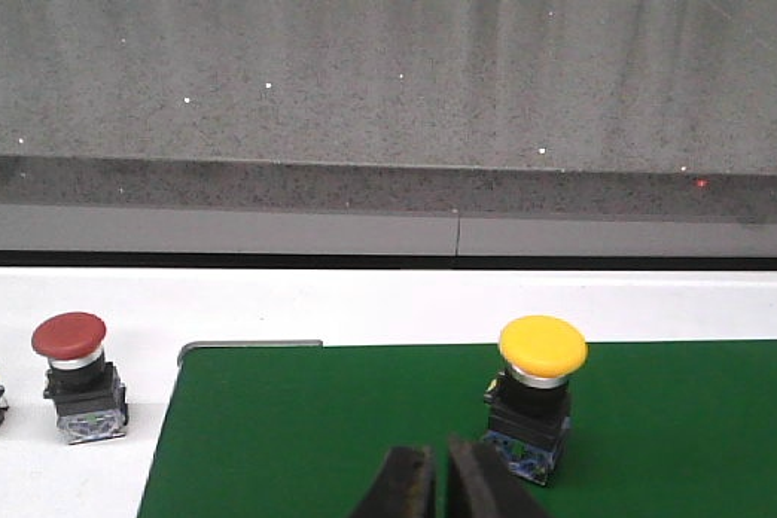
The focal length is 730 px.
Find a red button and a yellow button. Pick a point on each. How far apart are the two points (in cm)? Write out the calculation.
Red button: pixel (70, 335), depth ≈ 40.9 cm
Yellow button: pixel (544, 346), depth ≈ 31.7 cm
Offset in the image plane ≈ 24.9 cm
Depth offset = 40.9 − 31.7 = 9.2 cm
Distance = √(offset in the image plane² + depth offset²) = √(24.9² + 9.2²) = 26.5 cm
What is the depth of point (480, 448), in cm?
10.9
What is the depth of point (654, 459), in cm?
36.7
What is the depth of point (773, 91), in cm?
72.4
